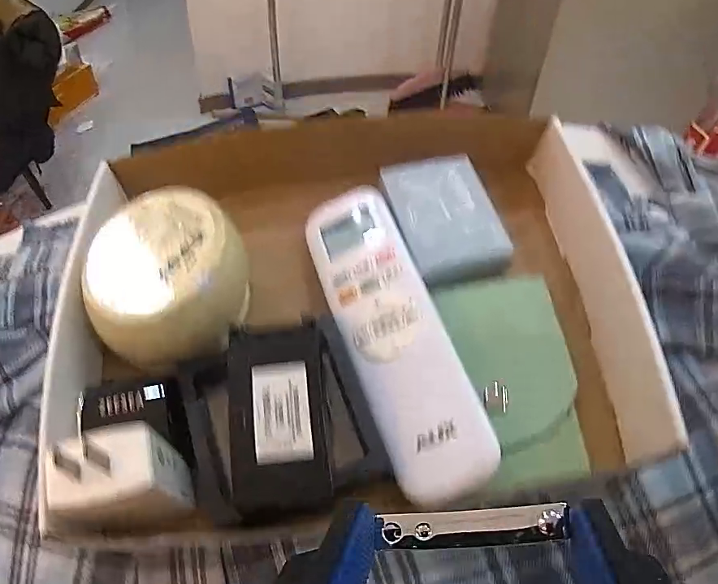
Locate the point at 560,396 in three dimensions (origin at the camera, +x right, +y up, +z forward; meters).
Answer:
(0.083, -0.043, 0.192)

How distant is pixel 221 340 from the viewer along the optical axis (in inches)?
7.85

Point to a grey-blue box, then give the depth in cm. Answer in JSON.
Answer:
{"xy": [443, 222], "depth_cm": 22.5}

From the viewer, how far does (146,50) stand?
200.8cm

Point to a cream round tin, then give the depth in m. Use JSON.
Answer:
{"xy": [164, 280], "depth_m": 0.181}

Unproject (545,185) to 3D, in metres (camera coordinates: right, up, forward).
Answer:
(0.098, 0.060, 0.254)

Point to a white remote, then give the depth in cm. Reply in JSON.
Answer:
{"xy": [391, 337], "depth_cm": 19.6}

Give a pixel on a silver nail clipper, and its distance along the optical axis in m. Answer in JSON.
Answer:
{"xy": [473, 524], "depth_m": 0.115}

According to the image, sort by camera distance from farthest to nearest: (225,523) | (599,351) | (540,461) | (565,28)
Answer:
(565,28) → (599,351) → (540,461) → (225,523)

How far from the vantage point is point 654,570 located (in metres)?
0.072

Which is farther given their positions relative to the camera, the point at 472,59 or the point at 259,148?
the point at 472,59

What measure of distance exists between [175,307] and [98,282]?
3.9cm

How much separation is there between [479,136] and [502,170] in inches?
1.12

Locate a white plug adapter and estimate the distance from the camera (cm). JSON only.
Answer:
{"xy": [107, 467], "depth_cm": 14.2}

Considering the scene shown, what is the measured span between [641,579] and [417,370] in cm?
12.3

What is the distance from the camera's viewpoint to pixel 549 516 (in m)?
0.112

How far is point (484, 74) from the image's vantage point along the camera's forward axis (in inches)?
60.46

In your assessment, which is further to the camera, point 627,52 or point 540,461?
point 627,52

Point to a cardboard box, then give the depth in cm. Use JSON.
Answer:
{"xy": [602, 287], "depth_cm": 20.5}

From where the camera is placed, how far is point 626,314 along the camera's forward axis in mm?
186

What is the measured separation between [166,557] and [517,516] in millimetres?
139

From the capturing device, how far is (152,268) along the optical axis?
185 millimetres

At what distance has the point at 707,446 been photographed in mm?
182
